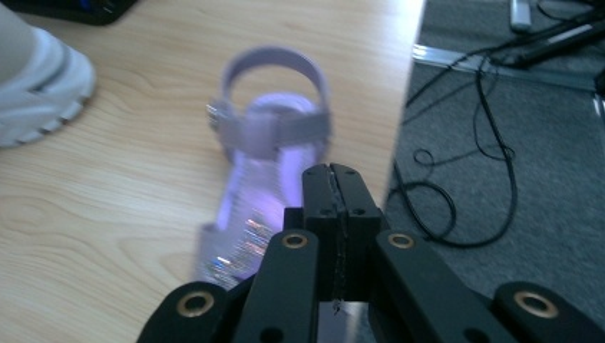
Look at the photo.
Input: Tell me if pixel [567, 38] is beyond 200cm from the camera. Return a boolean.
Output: false
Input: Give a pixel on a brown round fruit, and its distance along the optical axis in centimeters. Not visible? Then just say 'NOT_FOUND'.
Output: NOT_FOUND
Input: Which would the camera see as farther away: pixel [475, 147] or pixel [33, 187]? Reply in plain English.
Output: Pixel [475, 147].
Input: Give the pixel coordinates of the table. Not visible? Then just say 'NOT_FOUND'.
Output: [106, 194]
